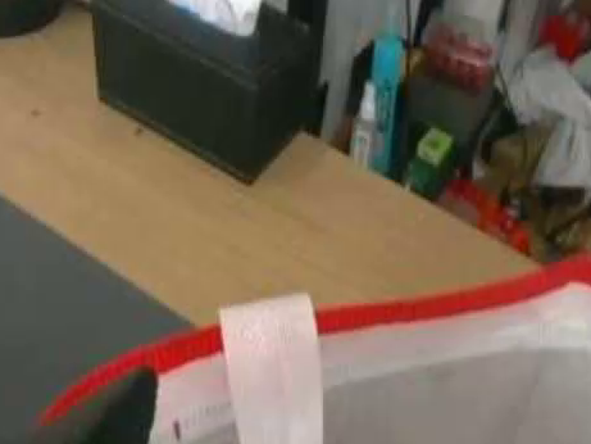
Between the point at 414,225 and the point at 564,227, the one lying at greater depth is the point at 564,227.
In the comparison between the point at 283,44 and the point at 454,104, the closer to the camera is the point at 283,44.
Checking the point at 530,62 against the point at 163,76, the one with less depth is the point at 163,76.
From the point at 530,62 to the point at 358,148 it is 113.9cm.
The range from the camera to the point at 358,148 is 99.4cm.
